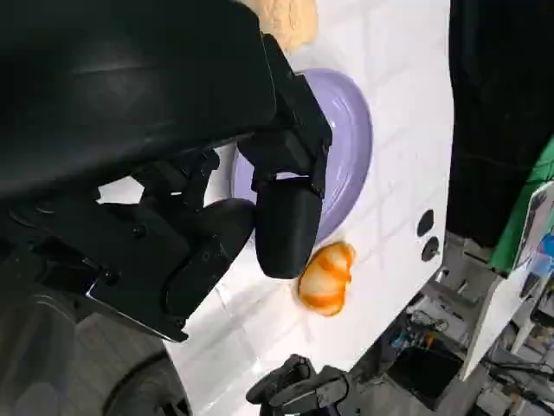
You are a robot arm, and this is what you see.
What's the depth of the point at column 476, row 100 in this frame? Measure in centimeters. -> 78.0 cm.
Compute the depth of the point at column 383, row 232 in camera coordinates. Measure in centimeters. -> 55.8 cm.
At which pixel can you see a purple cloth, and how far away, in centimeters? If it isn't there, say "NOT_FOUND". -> NOT_FOUND
